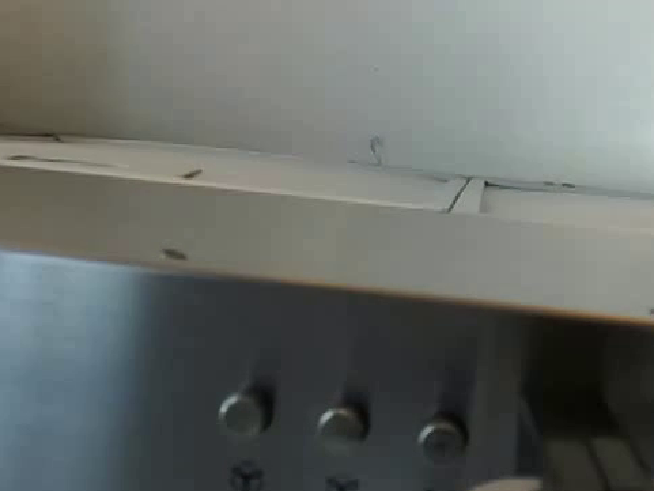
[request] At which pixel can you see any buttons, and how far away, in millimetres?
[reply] <340, 426>, 184 mm
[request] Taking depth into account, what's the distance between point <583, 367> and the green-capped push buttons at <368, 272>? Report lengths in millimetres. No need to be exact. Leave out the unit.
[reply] not in view
